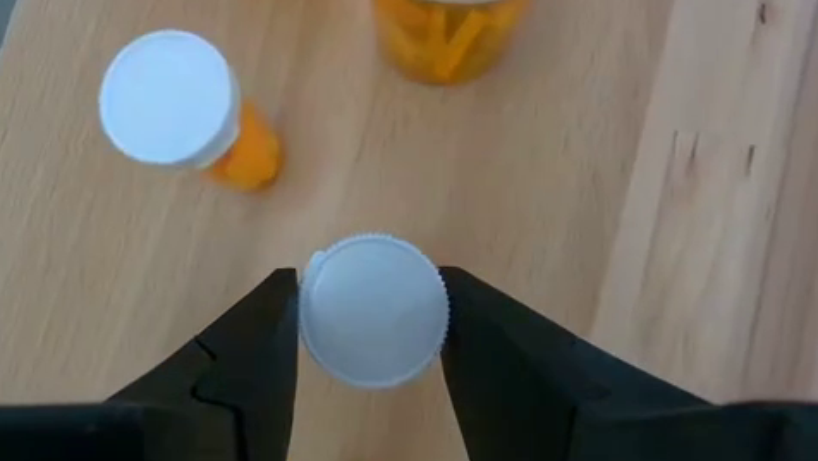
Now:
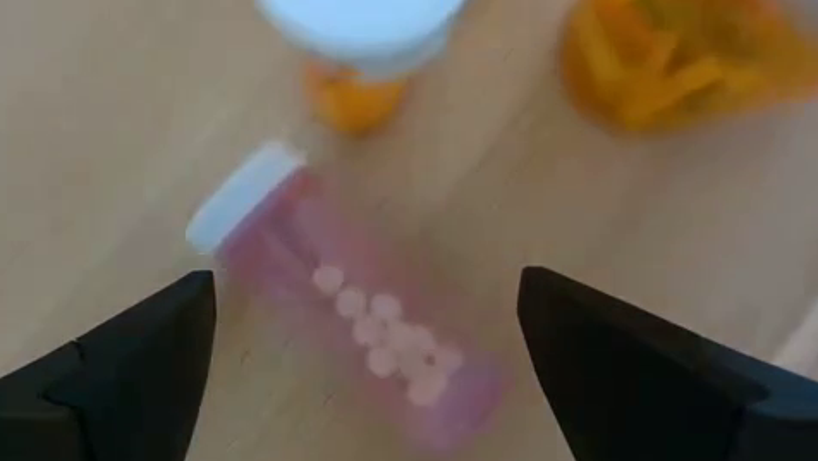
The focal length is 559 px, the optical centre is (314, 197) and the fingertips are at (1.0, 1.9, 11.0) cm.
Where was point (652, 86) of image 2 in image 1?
[443, 48]
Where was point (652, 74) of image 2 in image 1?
[440, 42]
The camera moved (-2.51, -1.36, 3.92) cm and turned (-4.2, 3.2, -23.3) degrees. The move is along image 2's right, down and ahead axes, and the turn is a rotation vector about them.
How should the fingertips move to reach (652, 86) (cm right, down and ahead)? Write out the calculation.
Same point in image 1: (443, 48)
Lens distortion: small
With the camera's turn undone = (443, 48) rotated by (4.2, -3.2, 23.3) degrees = (470, 65)
Parallax in x = 470 - 652 = -182 px
Pixels from centre = 470 - 314 = 156 px
Depth = (focal length * move right - pixels from centre * move ahead) / parallax = (559 * (-2.51) - 156 * 3.92) / (-182) = (-1403.09 - 611.52) / (-182) = -2014.61 / (-182) = 11.1 cm
Right of the camera = (x - centre x) * depth / focal length = (652 - 314) * 11.1 / 559 = 6.7 cm
Down from the camera = (y - centre y) * depth / focal length = (86 - 197) * 11.1 / 559 = -2.2 cm
From the fingertips = (right, down, depth) - fingertips = (6.7, -2.2, 11.1) - (1.0, 1.9, 11.0) = (5.7, -4.1, 0.1) cm
Between the fingers? no
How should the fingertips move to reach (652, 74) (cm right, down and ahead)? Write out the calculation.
Same point in image 1: (440, 42)
Lens distortion: small
With the camera's turn undone = (440, 42) rotated by (4.2, -3.2, 23.3) degrees = (470, 58)
Parallax in x = 470 - 652 = -182 px
Pixels from centre = 470 - 314 = 156 px
Depth = (focal length * move right - pixels from centre * move ahead) / parallax = (559 * (-2.51) - 156 * 3.92) / (-182) = (-1403.09 - 611.52) / (-182) = -2014.61 / (-182) = 11.1 cm
Right of the camera = (x - centre x) * depth / focal length = (652 - 314) * 11.1 / 559 = 6.7 cm
Down from the camera = (y - centre y) * depth / focal length = (74 - 197) * 11.1 / 559 = -2.4 cm
From the fingertips = (right, down, depth) - fingertips = (6.7, -2.4, 11.1) - (1.0, 1.9, 11.0) = (5.7, -4.3, 0.1) cm
Between the fingers? no
